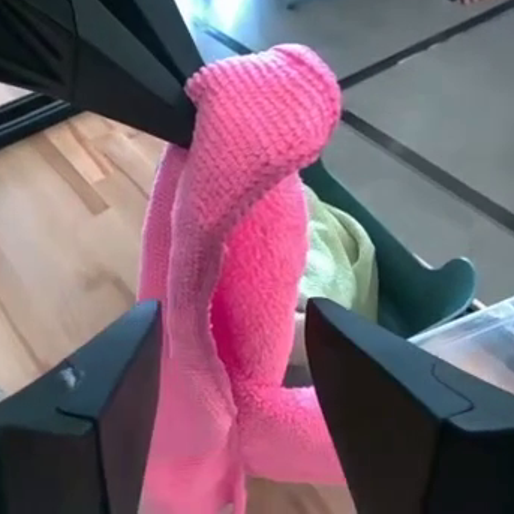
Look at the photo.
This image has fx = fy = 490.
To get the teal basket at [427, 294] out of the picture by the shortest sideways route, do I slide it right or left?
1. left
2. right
2
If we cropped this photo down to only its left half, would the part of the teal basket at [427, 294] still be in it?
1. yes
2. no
2
